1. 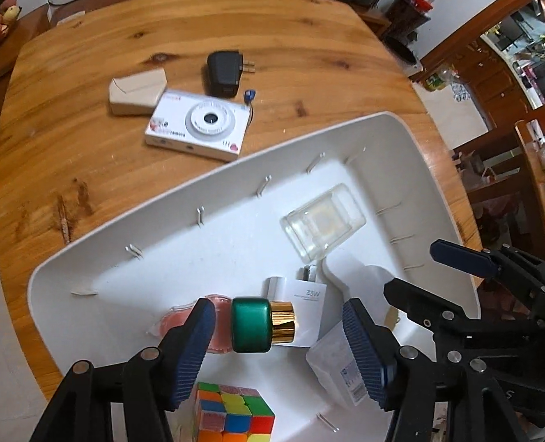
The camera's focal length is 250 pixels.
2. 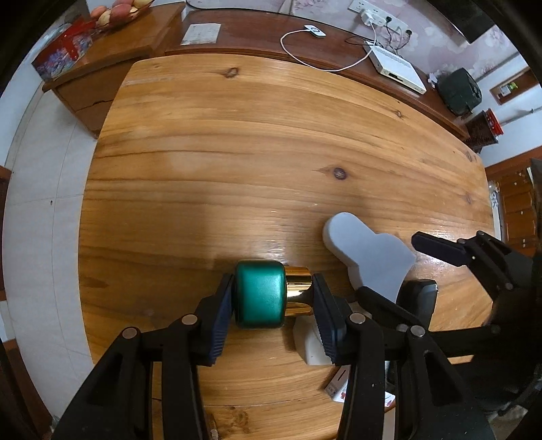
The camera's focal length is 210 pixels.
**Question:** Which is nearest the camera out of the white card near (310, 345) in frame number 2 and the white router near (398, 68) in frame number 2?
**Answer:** white card

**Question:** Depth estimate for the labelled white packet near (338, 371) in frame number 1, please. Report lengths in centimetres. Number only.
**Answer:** 16.2

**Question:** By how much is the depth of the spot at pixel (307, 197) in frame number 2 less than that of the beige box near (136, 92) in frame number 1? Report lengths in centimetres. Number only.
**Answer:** 4.0

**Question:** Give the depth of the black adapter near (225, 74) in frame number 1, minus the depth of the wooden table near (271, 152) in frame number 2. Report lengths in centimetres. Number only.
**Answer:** 7.4

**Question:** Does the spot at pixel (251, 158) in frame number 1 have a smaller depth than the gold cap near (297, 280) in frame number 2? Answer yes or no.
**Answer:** No

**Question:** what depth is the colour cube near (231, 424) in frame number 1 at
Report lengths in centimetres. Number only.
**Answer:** 12.9

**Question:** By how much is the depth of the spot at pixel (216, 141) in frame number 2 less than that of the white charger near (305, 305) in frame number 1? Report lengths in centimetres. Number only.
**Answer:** 5.1

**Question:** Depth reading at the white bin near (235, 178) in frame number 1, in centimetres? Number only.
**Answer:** 16.1

